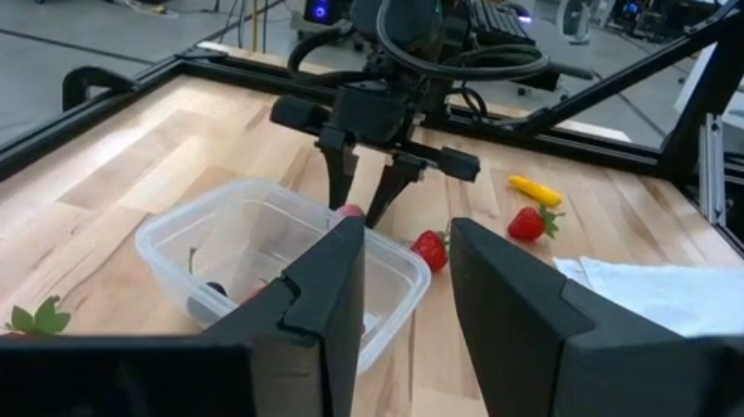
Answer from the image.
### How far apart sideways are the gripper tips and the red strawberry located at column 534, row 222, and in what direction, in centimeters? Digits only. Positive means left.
-15.6

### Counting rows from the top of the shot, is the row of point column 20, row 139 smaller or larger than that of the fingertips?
smaller

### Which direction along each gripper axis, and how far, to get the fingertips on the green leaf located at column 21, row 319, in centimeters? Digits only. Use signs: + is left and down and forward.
(21.8, 13.8, 14.0)

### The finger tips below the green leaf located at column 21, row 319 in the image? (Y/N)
N

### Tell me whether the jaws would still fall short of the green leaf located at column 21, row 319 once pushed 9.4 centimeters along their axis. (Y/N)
Y

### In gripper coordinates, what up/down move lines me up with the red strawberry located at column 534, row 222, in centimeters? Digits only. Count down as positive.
17.1

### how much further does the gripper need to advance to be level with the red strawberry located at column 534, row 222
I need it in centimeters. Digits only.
32.8

